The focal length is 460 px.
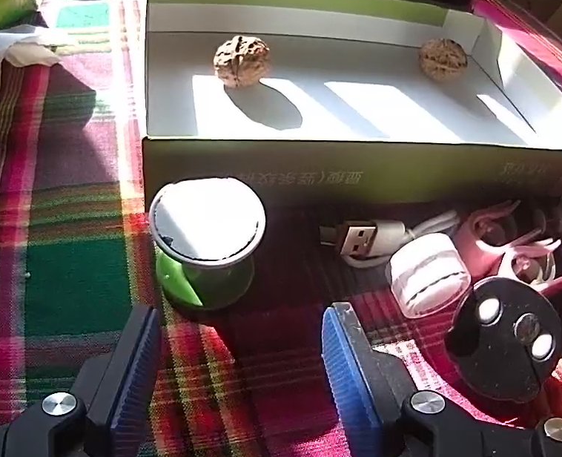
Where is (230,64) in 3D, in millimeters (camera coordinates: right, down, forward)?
(-23, -78, 207)

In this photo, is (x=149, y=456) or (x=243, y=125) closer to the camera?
(x=149, y=456)

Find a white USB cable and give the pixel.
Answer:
[364,242]

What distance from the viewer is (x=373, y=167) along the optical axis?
0.167 meters

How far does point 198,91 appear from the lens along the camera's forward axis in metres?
0.216

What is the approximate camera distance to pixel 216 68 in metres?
0.214

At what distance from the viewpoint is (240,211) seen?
0.135 meters

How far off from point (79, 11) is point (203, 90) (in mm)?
125

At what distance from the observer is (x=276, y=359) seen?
141mm

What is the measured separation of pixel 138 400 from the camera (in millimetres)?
87

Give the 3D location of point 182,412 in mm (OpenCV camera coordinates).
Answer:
(-28, 54, 125)

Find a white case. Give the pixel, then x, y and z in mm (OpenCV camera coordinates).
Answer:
(428, 274), at (49, 15, 145)

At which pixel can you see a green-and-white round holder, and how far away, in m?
(208, 240), 0.127 m

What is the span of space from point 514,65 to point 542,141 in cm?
5.7

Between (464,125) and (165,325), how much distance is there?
19.9 cm

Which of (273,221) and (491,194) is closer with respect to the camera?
(273,221)

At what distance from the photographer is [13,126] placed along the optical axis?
182 mm

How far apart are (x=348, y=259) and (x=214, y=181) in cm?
5.9

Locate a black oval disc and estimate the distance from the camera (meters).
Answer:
(505, 340), 0.141 meters

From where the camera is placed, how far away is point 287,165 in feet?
0.515

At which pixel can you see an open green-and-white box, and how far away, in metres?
(360, 161), 0.163 metres

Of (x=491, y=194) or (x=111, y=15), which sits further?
(x=111, y=15)
